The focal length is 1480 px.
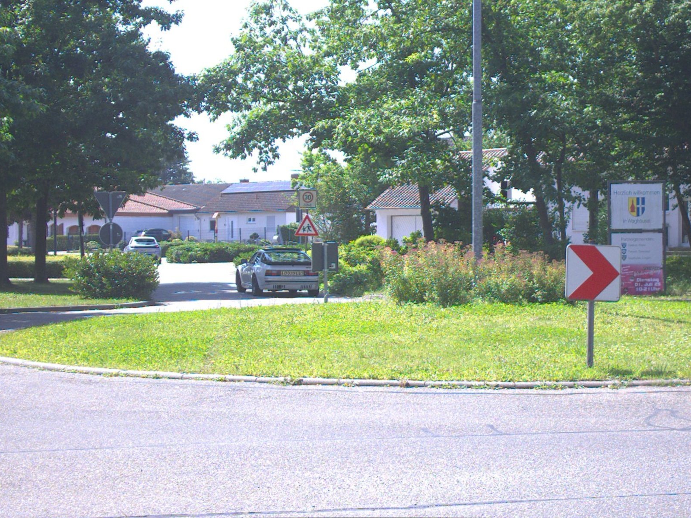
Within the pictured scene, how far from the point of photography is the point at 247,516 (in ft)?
25.4

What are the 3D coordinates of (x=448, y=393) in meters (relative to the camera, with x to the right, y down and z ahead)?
(0.89, 1.15, 12.75)

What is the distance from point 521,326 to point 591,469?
792 cm

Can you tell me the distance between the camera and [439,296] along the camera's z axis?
61.5 ft

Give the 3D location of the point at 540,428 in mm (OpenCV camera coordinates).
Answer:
(1404, 1216, 10669)

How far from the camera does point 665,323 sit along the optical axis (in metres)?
17.6

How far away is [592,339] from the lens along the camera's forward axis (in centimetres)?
1591

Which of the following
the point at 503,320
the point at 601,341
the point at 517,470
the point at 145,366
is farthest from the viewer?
the point at 503,320

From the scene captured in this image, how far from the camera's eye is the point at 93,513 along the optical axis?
7710 mm

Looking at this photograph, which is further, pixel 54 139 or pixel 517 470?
pixel 54 139

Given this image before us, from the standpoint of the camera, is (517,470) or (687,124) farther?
(687,124)

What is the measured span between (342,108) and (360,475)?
33422 millimetres

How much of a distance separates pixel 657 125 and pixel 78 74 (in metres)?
16.4

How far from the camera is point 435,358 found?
570 inches

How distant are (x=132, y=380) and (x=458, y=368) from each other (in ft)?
9.99

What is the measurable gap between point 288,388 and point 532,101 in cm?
2461

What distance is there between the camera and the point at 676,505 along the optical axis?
308 inches

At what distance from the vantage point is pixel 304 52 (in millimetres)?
41887

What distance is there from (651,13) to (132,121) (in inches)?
603

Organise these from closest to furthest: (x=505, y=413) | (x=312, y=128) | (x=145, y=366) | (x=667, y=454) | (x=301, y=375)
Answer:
(x=667, y=454) < (x=505, y=413) < (x=301, y=375) < (x=145, y=366) < (x=312, y=128)

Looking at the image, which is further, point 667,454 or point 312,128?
point 312,128

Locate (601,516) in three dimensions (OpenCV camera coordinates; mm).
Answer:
(1342, 1337, 7738)

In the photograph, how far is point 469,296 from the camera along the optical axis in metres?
18.7
